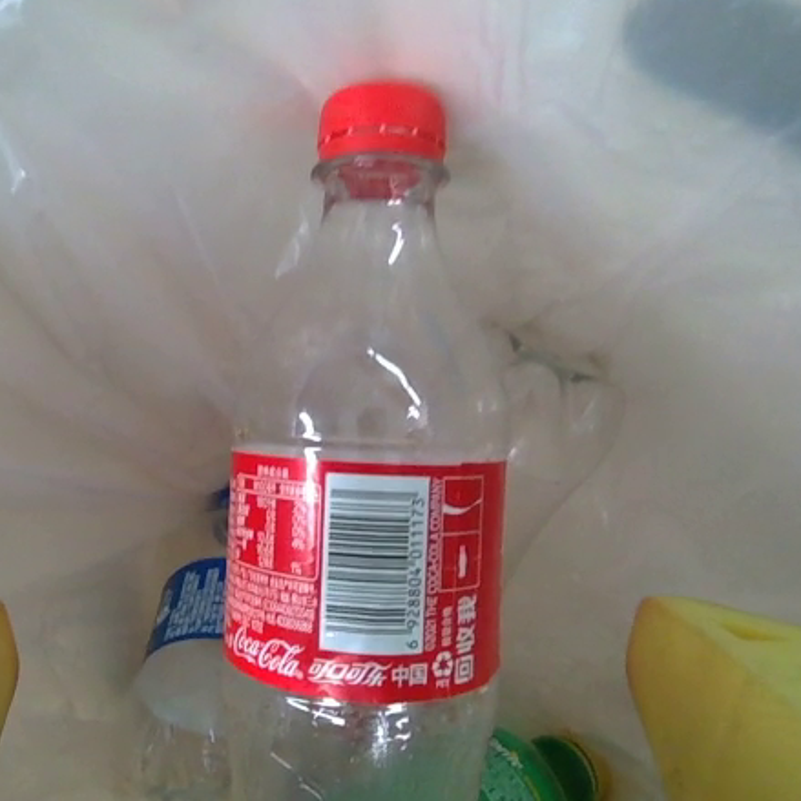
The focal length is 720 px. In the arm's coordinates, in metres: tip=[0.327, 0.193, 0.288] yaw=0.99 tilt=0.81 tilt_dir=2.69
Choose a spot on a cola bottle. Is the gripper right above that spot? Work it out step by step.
Cola bottle: at (365, 475)
Spot straight below the gripper: (354, 631)
Offset right in the image ≈ 0.003 m
Offset up in the image ≈ 0.030 m
Image right, in the arm's axes = (cos(yaw), sin(yaw)) = (cos(0.99), sin(0.99)) = (0.549, 0.836)
Image up, in the arm's axes = (-sin(yaw), cos(yaw)) = (-0.836, 0.549)
Move = offset right × image right + offset up × image up = 0.003 × (0.549, 0.836) + 0.030 × (-0.836, 0.549) = (-0.023, 0.019) m
Target = tip + move = (0.327, 0.193) + (-0.023, 0.019) = (0.304, 0.212) m
Distance to move = √((-0.023)² + 0.019²) = 0.030 m
Lined up (within 0.02 m)? 0.030 ≥ 0.02, so no
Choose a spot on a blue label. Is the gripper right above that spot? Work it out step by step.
Blue label: at (192, 604)
Spot straight below the gripper: (354, 631)
Offset right in the image ≈ -0.069 m
Offset up in the image ≈ 0.009 m
Image right, in the arm's axes = (cos(yaw), sin(yaw)) = (cos(0.99), sin(0.99)) = (0.549, 0.836)
Image up, in the arm's axes = (-sin(yaw), cos(yaw)) = (-0.836, 0.549)
Move = offset right × image right + offset up × image up = -0.069 × (0.549, 0.836) + 0.009 × (-0.836, 0.549) = (-0.045, -0.053) m
Target = tip + move = (0.327, 0.193) + (-0.045, -0.053) = (0.282, 0.140) m
Distance to move = √((-0.045)² + (-0.053)²) = 0.070 m
Lined up (within 0.02 m)? 0.070 ≥ 0.02, so no
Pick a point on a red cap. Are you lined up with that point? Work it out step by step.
Red cap: at (382, 117)
Spot straight below the gripper: (354, 631)
Offset right in the image ≈ 0.011 m
Offset up in the image ≈ 0.108 m
Image right, in the arm's axes = (cos(yaw), sin(yaw)) = (cos(0.99), sin(0.99)) = (0.549, 0.836)
Image up, in the arm's axes = (-sin(yaw), cos(yaw)) = (-0.836, 0.549)
Move = offset right × image right + offset up × image up = 0.011 × (0.549, 0.836) + 0.108 × (-0.836, 0.549) = (-0.084, 0.068) m
Target = tip + move = (0.327, 0.193) + (-0.084, 0.068) = (0.243, 0.261) m
Distance to move = √((-0.084)² + 0.068²) = 0.108 m
Lined up (within 0.02 m)? 0.108 ≥ 0.02, so no
